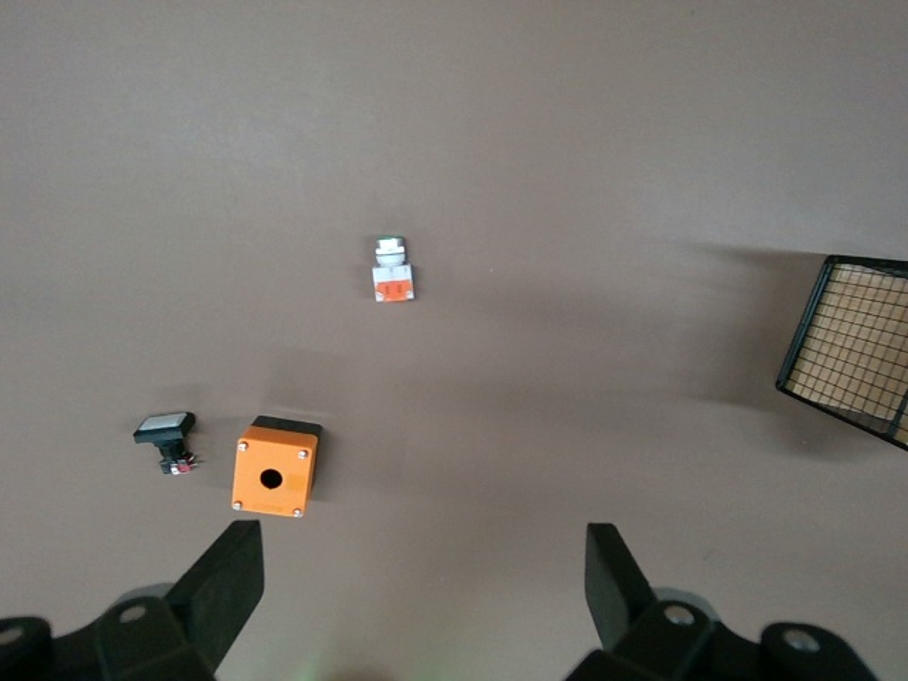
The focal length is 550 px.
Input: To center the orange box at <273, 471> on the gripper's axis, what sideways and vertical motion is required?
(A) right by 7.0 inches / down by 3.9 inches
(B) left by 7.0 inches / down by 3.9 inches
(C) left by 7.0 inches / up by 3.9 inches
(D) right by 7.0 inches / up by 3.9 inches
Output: B
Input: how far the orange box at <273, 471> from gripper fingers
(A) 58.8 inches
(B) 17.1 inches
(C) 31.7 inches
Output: B
